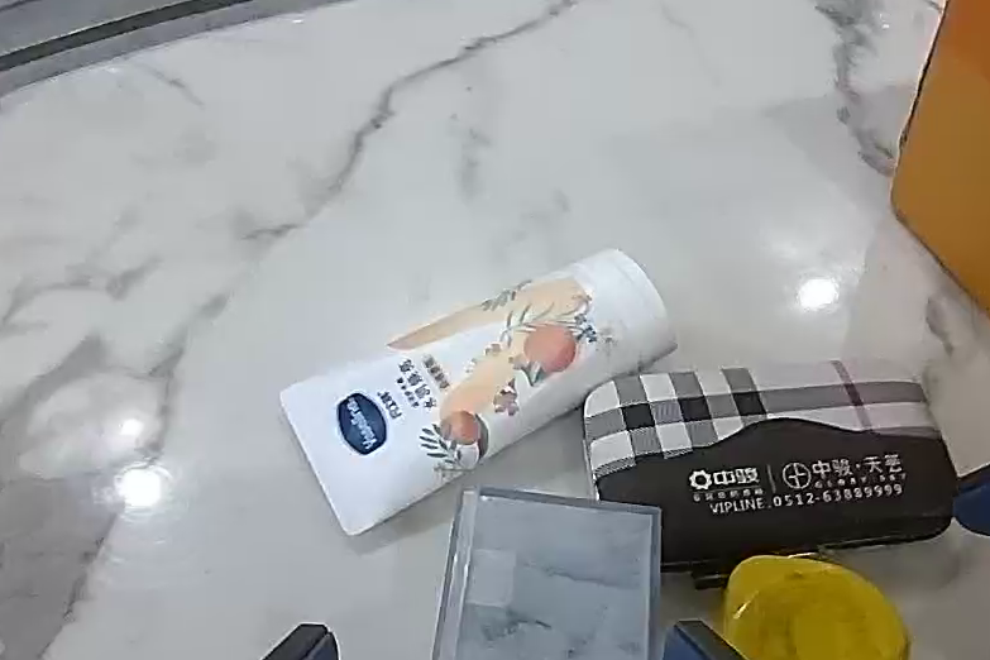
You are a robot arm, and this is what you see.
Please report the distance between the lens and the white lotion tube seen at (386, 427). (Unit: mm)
273
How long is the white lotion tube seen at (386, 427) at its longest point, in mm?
115
